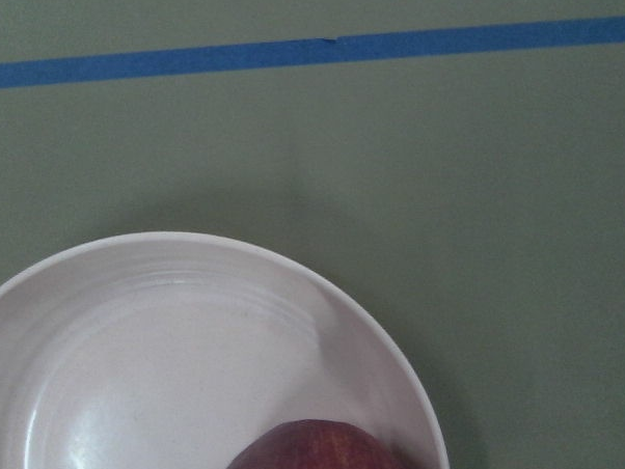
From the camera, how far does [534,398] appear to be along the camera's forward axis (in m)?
0.196

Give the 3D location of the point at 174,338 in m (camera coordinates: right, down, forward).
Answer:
(-0.055, 0.041, 0.191)

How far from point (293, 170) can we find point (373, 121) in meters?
0.037

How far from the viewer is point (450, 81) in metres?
0.190

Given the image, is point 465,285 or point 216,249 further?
point 465,285

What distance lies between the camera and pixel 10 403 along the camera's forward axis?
19.0 centimetres

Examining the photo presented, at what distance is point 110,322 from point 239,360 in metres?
0.053

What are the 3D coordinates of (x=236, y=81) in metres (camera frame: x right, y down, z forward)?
(-0.030, -0.061, 0.192)

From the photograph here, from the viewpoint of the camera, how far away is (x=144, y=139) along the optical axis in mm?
194

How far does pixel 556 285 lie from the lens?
0.193m

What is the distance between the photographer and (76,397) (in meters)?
0.193

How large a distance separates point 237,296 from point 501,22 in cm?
14.8

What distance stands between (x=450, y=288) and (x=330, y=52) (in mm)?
106

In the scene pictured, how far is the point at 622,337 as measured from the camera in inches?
7.63

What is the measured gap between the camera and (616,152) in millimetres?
190

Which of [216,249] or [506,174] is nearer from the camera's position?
[216,249]

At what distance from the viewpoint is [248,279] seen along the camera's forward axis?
7.05 inches

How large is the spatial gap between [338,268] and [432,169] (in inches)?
2.13

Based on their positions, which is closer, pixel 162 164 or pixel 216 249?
pixel 216 249

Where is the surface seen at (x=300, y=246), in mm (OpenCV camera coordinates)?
(-5, 5, 195)

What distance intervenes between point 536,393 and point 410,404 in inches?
2.38
